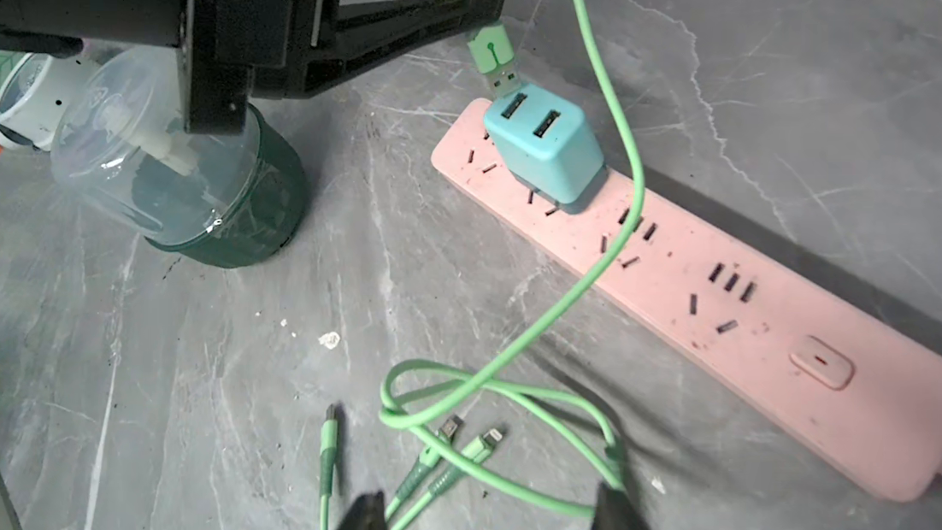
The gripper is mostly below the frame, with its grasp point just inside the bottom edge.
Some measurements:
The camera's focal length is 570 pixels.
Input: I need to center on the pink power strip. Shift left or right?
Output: Right
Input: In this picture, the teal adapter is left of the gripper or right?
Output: Right
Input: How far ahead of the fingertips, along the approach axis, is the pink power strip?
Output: Roughly 2.8 in
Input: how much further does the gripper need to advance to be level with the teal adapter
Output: Roughly 5.7 in
